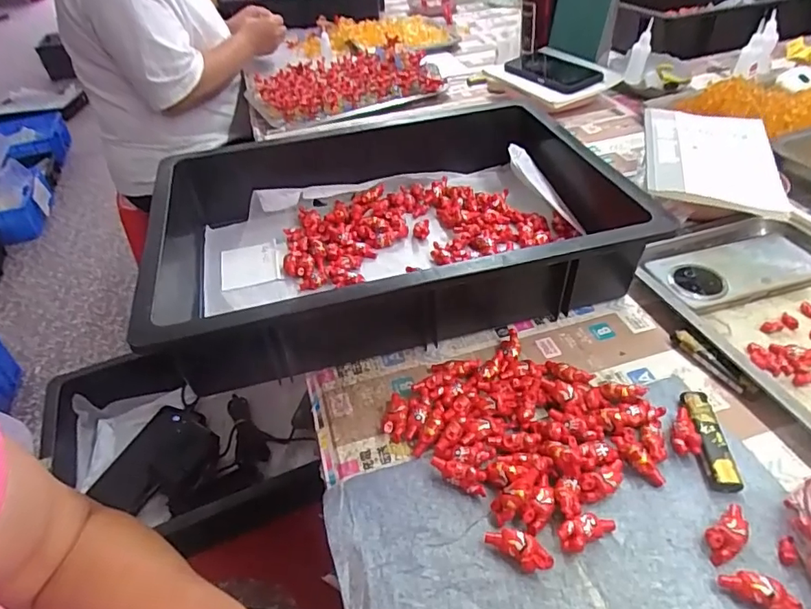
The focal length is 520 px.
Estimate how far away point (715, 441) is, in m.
0.374
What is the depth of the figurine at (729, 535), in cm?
33.0
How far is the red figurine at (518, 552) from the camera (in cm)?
33.0
